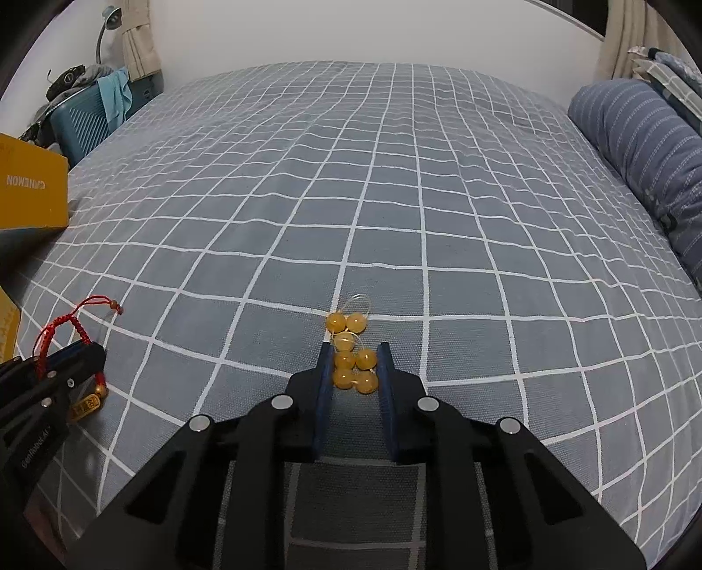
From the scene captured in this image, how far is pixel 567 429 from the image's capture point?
8.8cm

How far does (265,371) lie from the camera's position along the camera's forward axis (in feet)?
0.374

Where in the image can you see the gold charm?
[87, 403]

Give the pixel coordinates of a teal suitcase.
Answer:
(83,118)

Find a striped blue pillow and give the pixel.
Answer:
[645,153]

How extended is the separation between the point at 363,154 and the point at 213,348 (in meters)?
0.249

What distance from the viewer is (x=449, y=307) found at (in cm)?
14.2

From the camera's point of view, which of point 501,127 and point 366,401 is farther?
point 501,127

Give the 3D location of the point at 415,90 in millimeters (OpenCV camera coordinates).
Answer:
(129, -436, 481)

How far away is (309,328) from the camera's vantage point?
13.2cm

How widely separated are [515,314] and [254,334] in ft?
0.473

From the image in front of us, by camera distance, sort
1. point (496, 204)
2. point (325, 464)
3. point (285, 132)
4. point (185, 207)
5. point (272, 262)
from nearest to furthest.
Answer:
point (325, 464), point (272, 262), point (185, 207), point (496, 204), point (285, 132)

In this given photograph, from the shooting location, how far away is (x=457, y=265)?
0.542 ft

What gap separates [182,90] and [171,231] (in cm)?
87.9

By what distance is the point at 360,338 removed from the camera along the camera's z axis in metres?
0.128

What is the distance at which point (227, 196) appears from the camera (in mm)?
216

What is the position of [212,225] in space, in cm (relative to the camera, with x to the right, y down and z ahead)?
(-11.4, -4.7, 18.7)

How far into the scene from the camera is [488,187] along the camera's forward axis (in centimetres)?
24.8

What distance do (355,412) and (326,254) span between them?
99 millimetres

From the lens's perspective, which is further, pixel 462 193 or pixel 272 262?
pixel 462 193
